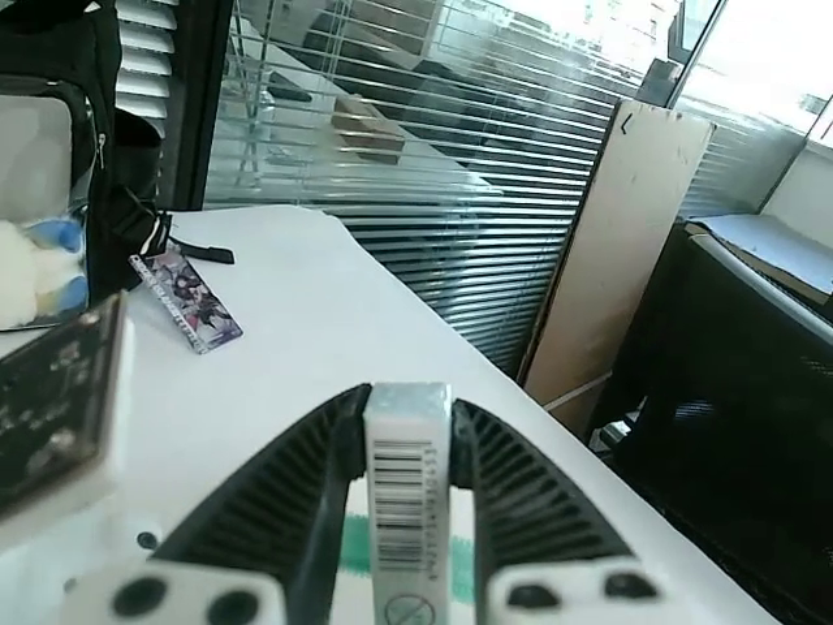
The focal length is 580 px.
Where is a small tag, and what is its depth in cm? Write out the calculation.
Pixel: (189, 304)
Edges: (157, 255), (220, 346)
Size in the image = sqrt((220 - 157)^2 + (346 - 255)^2) = 111 px
Actual size: about 9.5 cm
Depth = focal length * actual size / size in the image = 580 * 9.5 / 111 = 49.6 cm
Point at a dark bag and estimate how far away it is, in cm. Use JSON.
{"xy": [59, 117], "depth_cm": 38.0}
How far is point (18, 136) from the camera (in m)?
0.371
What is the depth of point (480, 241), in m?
1.111
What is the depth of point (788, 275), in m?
1.373
